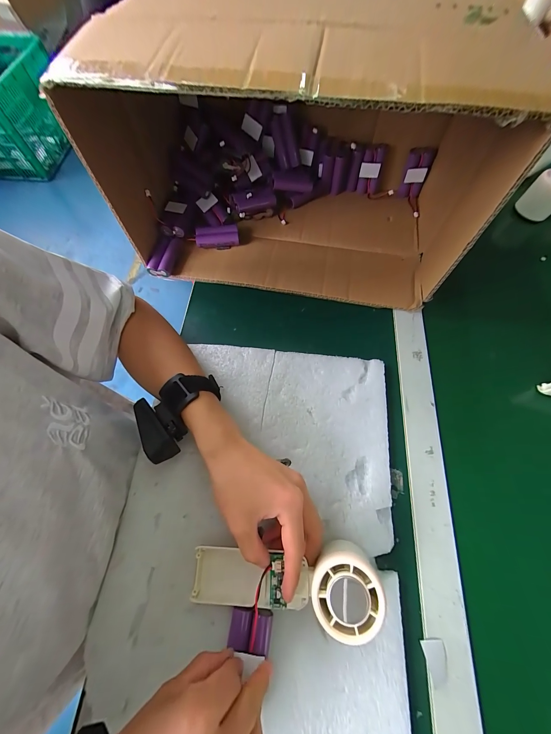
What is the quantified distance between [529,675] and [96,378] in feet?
2.384

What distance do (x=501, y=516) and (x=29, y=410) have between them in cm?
73.6

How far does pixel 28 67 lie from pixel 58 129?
0.808 feet

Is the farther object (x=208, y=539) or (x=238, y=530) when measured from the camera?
(x=208, y=539)

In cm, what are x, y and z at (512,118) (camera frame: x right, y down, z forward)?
(16.6, -17.3, 18.3)

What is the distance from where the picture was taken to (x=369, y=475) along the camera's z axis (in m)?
0.286

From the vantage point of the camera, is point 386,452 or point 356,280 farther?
point 356,280

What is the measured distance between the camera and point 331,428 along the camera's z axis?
0.306m

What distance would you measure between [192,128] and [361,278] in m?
0.342

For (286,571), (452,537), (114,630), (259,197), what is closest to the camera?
(286,571)

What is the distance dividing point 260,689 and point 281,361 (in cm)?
28.5

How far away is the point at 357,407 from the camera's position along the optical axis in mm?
316

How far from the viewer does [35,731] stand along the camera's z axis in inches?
8.87

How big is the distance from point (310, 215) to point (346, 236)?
78 millimetres

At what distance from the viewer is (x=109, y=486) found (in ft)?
0.827

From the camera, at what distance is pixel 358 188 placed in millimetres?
468

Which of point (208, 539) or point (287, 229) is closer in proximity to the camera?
point (208, 539)

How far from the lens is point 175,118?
392 millimetres

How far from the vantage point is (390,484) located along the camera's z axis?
0.929ft

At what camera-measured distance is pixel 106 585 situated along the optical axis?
248 mm

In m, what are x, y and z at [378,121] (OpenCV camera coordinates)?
(0.151, -0.357, 0.383)

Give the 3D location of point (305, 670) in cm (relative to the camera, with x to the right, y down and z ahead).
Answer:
(2.6, 25.9, 22.4)

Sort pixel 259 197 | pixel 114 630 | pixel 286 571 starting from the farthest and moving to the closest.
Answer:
pixel 259 197
pixel 114 630
pixel 286 571
